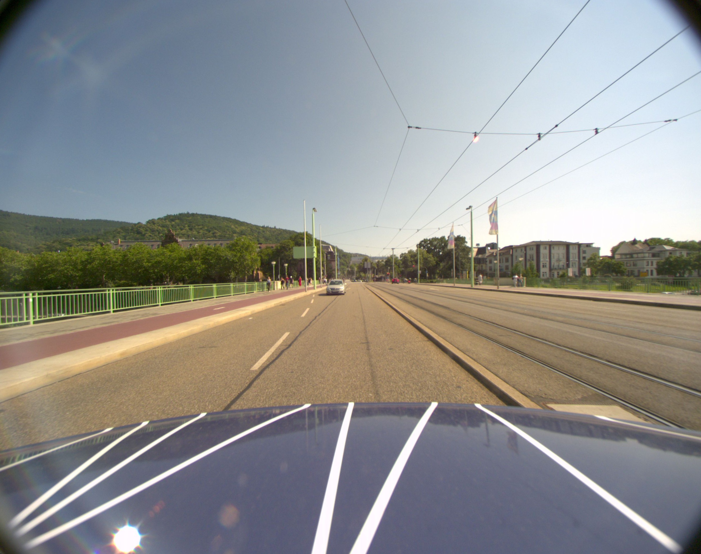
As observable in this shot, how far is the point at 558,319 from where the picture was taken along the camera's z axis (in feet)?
27.8

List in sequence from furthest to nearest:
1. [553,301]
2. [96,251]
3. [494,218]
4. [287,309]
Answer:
[96,251] > [494,218] > [553,301] > [287,309]

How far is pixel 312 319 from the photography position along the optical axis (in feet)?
33.3

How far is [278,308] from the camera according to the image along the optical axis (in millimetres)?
14504

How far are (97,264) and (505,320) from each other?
96.4m

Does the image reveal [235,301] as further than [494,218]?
No

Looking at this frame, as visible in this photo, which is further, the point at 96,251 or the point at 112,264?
the point at 112,264

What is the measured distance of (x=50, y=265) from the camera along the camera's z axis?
68.7 m

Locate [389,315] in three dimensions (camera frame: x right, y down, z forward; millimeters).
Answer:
(1563, 1521, 10362)

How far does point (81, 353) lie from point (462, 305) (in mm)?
13787

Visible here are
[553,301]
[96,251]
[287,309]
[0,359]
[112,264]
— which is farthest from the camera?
[112,264]

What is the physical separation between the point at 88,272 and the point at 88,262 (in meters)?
3.50

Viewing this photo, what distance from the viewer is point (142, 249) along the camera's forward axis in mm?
69748

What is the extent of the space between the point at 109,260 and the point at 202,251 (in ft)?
80.2

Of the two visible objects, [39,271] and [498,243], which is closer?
[498,243]

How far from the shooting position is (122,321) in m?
9.05

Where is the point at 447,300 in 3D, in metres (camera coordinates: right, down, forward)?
(6.27, 1.34, 16.15)

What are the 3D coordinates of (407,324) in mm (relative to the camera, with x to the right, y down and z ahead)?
(1878, 1487, 8246)

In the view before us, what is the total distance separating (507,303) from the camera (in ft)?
43.7

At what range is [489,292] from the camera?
26047mm

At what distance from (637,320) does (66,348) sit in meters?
17.2

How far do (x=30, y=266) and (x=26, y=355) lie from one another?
10419 cm

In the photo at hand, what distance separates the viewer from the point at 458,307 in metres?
12.2
